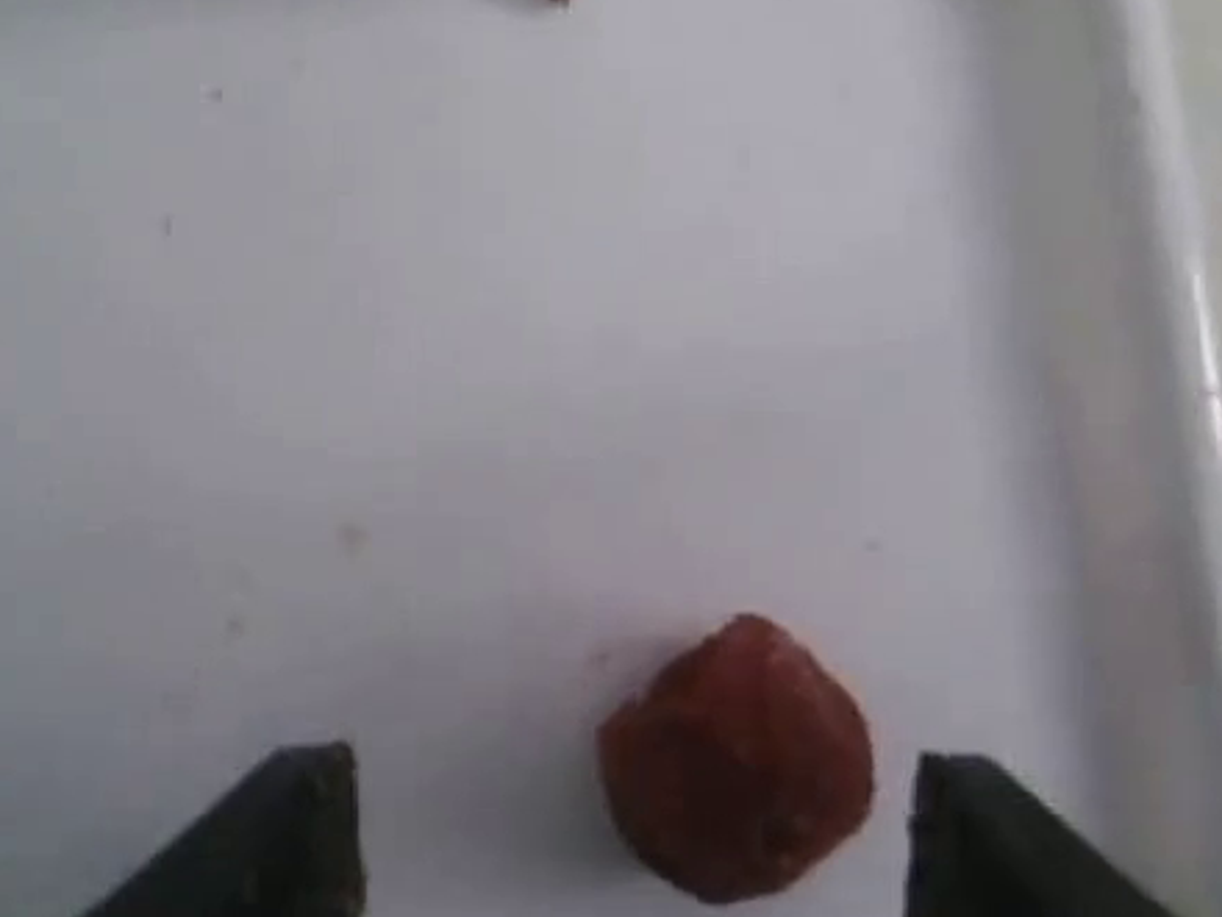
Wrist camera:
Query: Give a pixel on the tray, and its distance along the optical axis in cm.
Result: (1195, 437), 16.5 cm
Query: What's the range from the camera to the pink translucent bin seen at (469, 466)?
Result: I don't see the pink translucent bin anywhere in the frame.
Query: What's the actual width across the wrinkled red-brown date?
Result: 2.9 cm
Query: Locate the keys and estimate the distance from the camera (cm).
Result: This photo doesn't show any keys.
